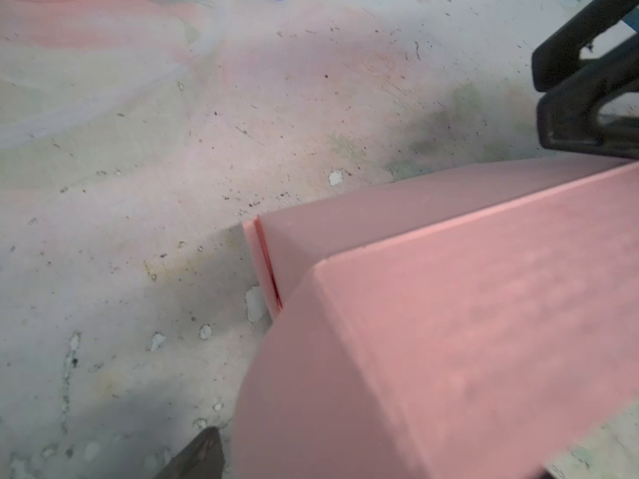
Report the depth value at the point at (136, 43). About 10.7 inches.
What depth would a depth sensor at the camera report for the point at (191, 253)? About 7.3 inches.
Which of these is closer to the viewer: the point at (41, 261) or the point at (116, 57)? The point at (41, 261).
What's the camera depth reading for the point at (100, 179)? About 8.1 inches.
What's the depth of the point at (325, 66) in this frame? About 11.2 inches.
